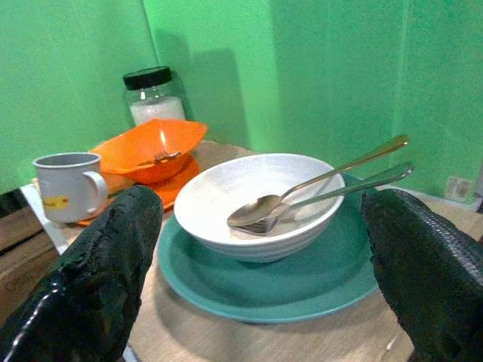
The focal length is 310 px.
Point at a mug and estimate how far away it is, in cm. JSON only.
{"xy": [72, 186], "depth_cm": 37.9}
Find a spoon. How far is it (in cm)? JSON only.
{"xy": [250, 213], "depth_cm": 31.4}
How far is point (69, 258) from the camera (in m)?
0.06
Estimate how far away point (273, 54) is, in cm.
42.3
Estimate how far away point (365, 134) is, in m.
0.36
